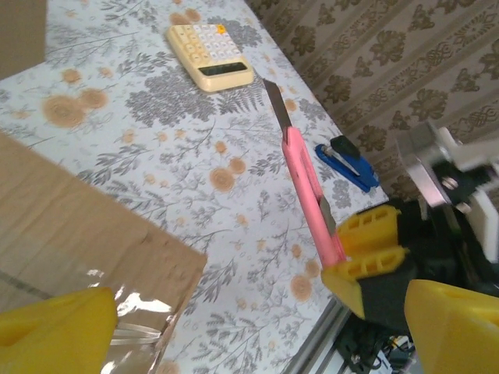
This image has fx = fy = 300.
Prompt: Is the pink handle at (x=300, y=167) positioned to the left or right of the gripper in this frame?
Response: right

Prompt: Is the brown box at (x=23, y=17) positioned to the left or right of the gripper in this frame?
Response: left

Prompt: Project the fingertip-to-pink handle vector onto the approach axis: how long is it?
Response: around 119 mm

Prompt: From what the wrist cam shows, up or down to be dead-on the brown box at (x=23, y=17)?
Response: up

